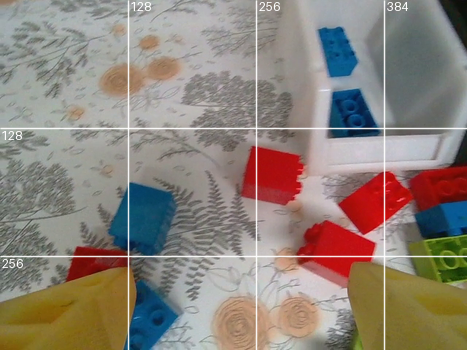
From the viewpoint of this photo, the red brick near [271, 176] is 8 inches away.
